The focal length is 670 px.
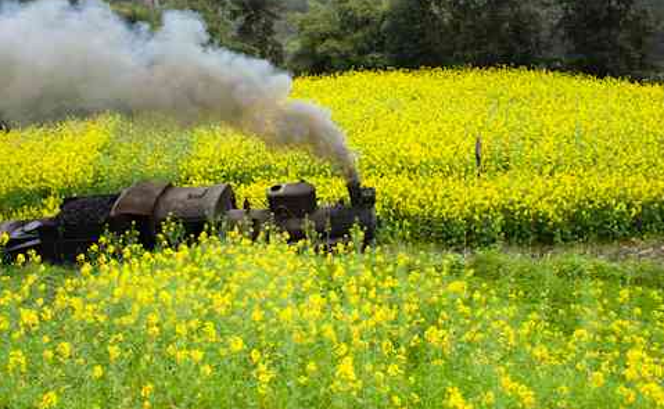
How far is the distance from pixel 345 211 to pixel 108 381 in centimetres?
550

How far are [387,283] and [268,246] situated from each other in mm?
2327

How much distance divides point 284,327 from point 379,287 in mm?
2688

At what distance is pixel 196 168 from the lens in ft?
57.8

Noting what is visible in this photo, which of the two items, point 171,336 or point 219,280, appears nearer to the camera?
point 171,336

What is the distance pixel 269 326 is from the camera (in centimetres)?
777

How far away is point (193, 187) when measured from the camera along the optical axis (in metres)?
12.4

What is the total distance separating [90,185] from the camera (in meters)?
17.6

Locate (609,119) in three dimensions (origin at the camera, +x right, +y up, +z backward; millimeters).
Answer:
(7795, 2377, -18923)

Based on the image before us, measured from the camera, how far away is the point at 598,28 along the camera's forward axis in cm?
2569

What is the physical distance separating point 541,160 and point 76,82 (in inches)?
412

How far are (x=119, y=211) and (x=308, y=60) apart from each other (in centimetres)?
2078

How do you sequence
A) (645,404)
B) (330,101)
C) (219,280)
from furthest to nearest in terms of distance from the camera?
1. (330,101)
2. (219,280)
3. (645,404)

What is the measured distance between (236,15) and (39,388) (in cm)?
2715

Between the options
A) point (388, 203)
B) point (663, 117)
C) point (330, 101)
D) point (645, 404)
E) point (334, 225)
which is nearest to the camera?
point (645, 404)

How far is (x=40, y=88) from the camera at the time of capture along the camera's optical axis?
11606mm

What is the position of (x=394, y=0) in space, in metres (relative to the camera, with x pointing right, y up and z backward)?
(2.69, 8.79, -29.12)

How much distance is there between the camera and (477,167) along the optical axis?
1504cm

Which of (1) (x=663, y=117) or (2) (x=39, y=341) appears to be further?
(1) (x=663, y=117)

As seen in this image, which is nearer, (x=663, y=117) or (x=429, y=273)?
(x=429, y=273)

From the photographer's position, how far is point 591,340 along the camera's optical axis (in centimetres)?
810

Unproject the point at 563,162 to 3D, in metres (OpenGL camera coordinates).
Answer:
(5.47, 0.98, -15.91)

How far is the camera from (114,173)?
707 inches
